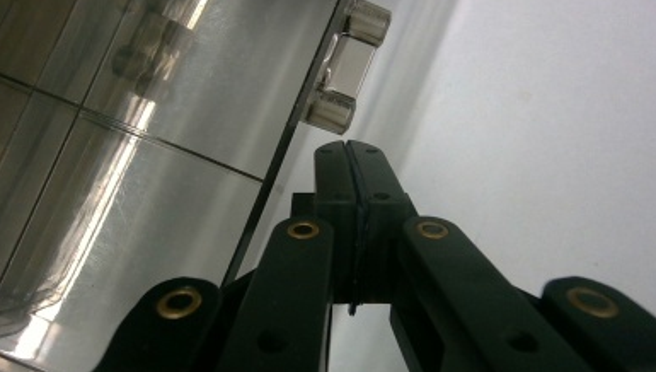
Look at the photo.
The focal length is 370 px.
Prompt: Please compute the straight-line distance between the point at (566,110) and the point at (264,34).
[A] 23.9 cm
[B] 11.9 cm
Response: [B]

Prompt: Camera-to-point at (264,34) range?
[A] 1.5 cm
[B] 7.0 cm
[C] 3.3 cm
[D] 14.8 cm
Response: [D]

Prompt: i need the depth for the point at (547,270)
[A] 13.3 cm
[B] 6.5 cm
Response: [A]

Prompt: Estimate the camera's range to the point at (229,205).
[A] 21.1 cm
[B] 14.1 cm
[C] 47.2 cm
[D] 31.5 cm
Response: [B]

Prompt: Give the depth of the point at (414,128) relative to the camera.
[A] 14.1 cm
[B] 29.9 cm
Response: [A]

